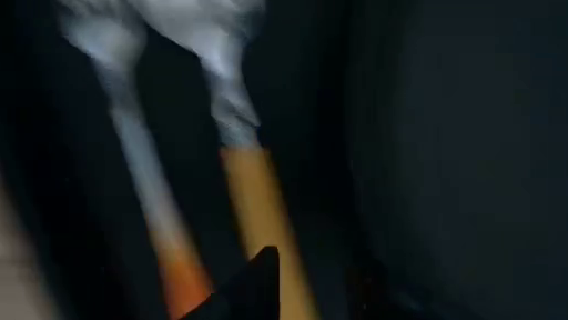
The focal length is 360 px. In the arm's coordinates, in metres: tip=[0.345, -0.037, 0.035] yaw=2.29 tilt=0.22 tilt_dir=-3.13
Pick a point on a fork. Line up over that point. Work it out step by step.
Fork: at (176, 272)
Where the gripper would land: (294, 231)
Offset right in the image ≈ -0.049 m
Offset up in the image ≈ -0.017 m
Image right, in the arm's axes = (cos(yaw), sin(yaw)) = (cos(2.29), sin(2.29)) = (-0.659, 0.752)
Image up, in the arm's axes = (-sin(yaw), cos(yaw)) = (-0.752, -0.659)
Move = offset right · image right + offset up · image up = -0.049 · (-0.659, 0.752) + (-0.017) · (-0.752, -0.659) = (0.045, -0.026) m
Target = tip + move = (0.345, -0.037) + (0.045, -0.026) = (0.390, -0.063) m
Distance to move = √(0.045² + (-0.026)²) = 0.052 m
Lined up before the move (within 0.02 m)? 0.052 ≥ 0.02, so no
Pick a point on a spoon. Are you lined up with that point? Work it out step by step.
Spoon: at (254, 206)
Where the gripper would land: (294, 231)
Offset right in the image ≈ -0.016 m
Offset up in the image ≈ 0.012 m
Image right, in the arm's axes = (cos(yaw), sin(yaw)) = (cos(2.29), sin(2.29)) = (-0.659, 0.752)
Image up, in the arm's axes = (-sin(yaw), cos(yaw)) = (-0.752, -0.659)
Move = offset right · image right + offset up · image up = -0.016 · (-0.659, 0.752) + 0.012 · (-0.752, -0.659) = (0.002, -0.020) m
Target = tip + move = (0.345, -0.037) + (0.002, -0.020) = (0.347, -0.057) m
Distance to move = √(0.002² + (-0.020)²) = 0.02010 m
Lined up (within 0.02 m)? 0.02010 ≥ 0.02, so no
